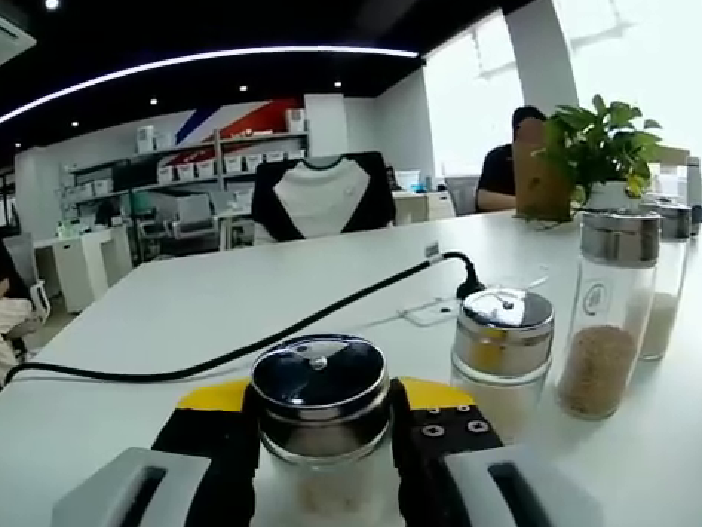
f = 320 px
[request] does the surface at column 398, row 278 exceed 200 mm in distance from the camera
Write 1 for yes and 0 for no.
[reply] 1
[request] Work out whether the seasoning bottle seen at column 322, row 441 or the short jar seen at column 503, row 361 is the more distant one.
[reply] the short jar
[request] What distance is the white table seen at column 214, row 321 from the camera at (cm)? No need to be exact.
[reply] 35 cm
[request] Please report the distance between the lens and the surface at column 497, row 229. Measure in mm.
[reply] 772 mm
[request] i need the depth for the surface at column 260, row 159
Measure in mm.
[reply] 4479 mm
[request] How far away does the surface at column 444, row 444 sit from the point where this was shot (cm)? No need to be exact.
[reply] 7 cm
